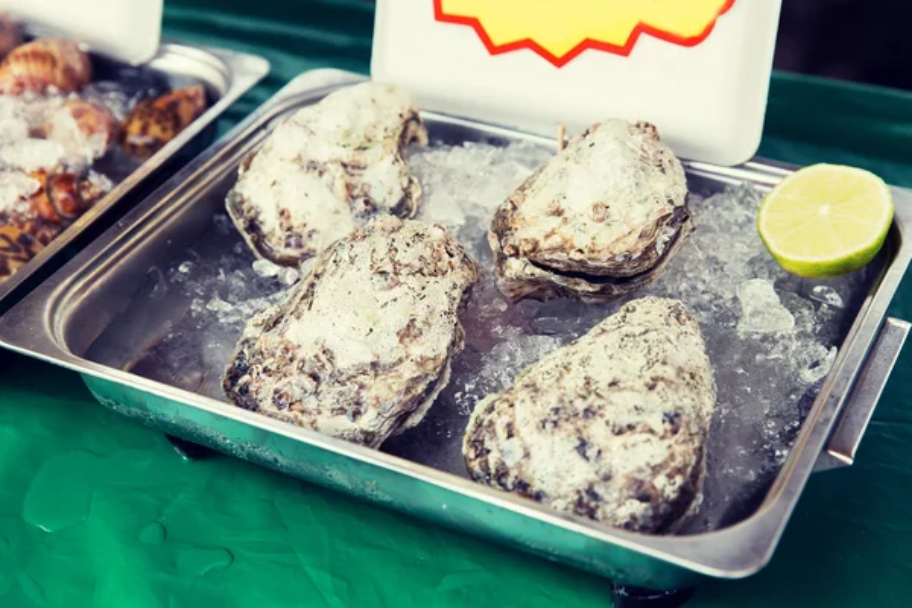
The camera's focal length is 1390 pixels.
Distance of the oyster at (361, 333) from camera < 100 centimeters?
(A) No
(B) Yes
(B)
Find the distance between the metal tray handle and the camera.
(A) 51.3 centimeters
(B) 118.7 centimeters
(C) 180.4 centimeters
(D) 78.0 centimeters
(A)
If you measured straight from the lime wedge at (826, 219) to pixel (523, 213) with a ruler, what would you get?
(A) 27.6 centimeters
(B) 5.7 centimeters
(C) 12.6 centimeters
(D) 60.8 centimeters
(C)
